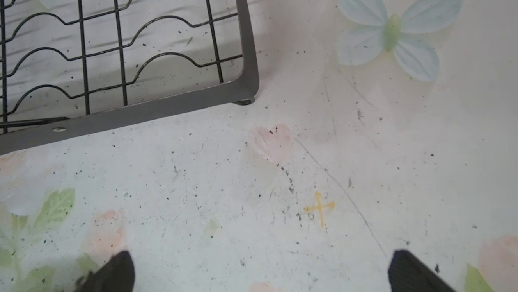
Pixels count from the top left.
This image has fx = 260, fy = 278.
How far in the gripper's pointing direction does the rack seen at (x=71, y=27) lie beyond the fingertips (mm)?
220 mm

For pointing straight at the rack, is the needed shift up or down in the camera frame?
Up

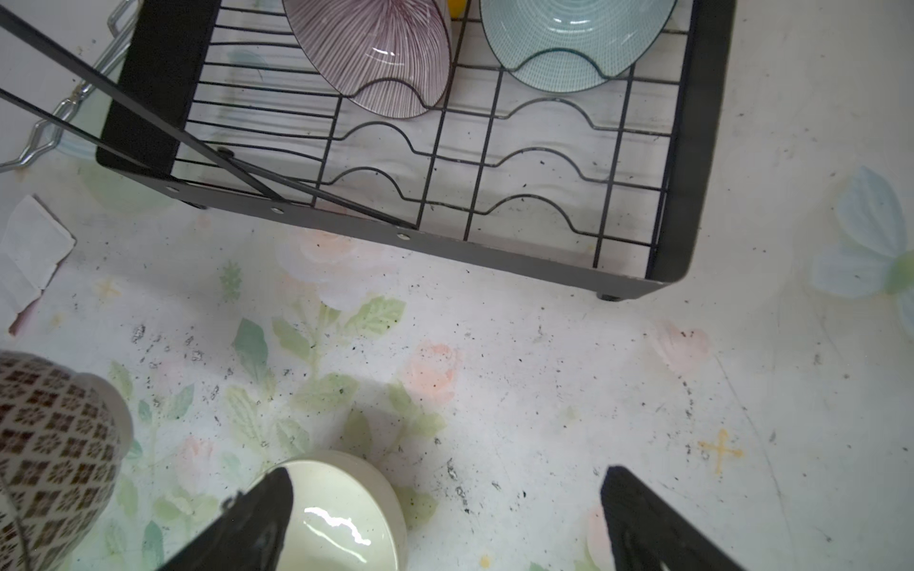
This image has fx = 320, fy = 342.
How far in the gripper's pointing direction does the teal bowl seen at (x=563, y=44) lie beyond the fingertips (mm)?
219 mm

For pointing straight at the pink-striped bowl seen at (x=376, y=46), is the needed shift up or down in the camera frame?
Up

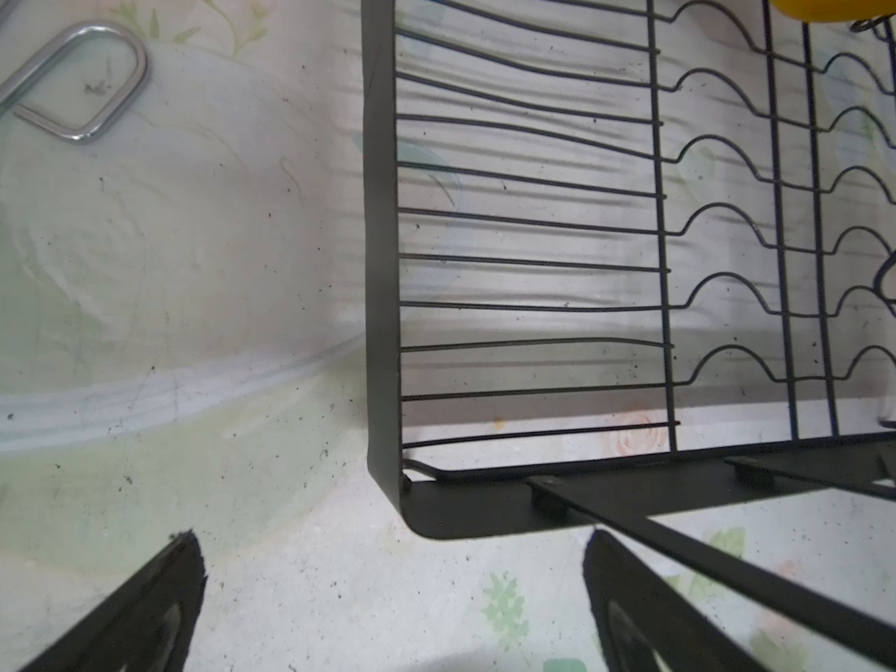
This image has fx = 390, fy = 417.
How far in the gripper's pointing direction does the dish rack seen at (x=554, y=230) lie beyond the fingertips (mm)?
140 mm

For pointing straight at the dish rack, is the needed shift up or down in the camera frame?
Up

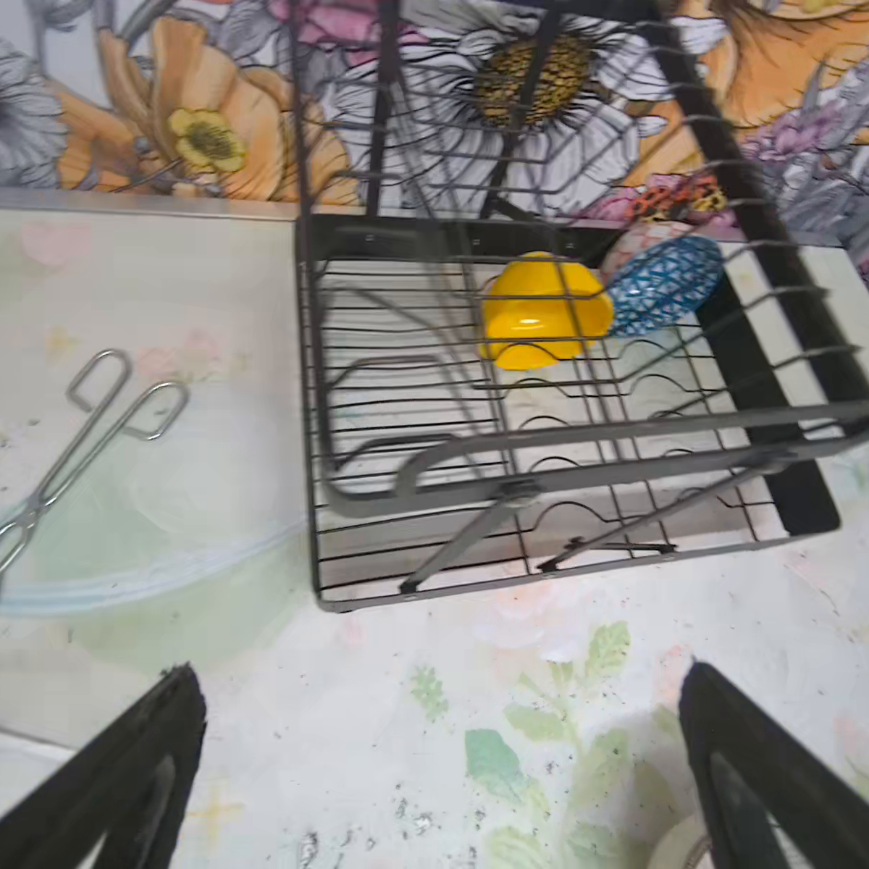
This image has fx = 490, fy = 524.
How far in the gripper's pointing direction does the plain yellow bowl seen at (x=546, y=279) lie beyond the fingertips (mm)?
306 mm

For pointing straight at the plain yellow bowl, is the needed shift up or down in the camera frame?
Up

